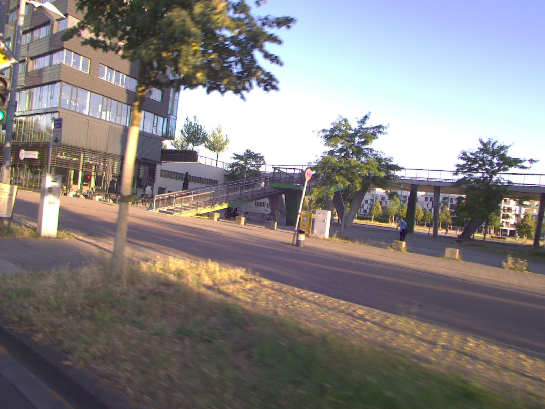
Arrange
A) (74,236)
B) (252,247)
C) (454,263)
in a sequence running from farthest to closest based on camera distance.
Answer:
1. (454,263)
2. (252,247)
3. (74,236)

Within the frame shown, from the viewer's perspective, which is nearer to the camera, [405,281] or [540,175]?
[405,281]

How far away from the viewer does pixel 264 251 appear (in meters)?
12.0

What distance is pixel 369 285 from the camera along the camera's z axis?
8218 mm

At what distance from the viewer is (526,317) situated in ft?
21.9

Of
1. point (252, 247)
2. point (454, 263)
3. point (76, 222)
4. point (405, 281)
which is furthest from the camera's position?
point (76, 222)

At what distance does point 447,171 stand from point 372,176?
21636mm

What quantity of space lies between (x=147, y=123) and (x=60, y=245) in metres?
40.4

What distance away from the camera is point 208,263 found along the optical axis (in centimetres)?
882

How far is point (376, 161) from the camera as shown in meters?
19.8

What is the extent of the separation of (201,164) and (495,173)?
122 ft

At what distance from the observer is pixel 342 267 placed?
10.2 meters

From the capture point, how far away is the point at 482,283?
32.4 feet

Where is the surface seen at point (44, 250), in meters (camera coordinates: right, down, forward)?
(-5.07, 1.00, 7.73)

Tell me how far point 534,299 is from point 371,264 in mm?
4598

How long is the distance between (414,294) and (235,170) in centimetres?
3711

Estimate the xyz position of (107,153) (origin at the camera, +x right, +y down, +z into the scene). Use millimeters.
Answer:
(-18462, -5505, 38805)

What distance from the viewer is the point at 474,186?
30179 millimetres

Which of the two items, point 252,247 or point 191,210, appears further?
point 191,210

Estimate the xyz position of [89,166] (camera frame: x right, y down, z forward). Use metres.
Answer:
(-19.46, -3.86, 36.84)

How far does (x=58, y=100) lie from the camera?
4181 centimetres

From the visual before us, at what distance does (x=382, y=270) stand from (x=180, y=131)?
167ft

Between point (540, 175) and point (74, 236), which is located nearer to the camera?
point (74, 236)
